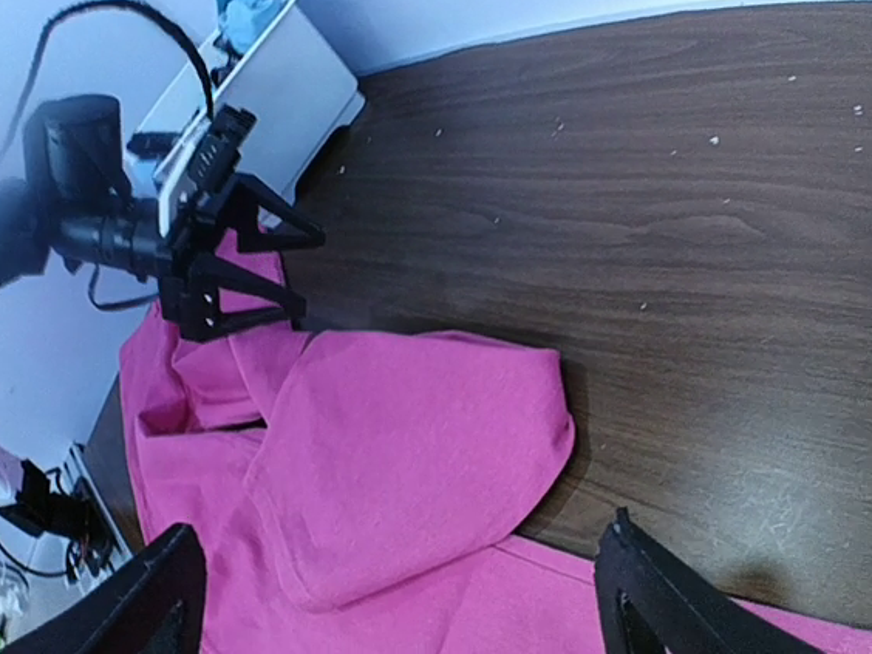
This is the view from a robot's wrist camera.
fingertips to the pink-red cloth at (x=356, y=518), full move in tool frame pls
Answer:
Left: 2.7 centimetres, down: 19.6 centimetres, forward: 17.8 centimetres.
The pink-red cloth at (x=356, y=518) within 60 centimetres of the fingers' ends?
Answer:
Yes.
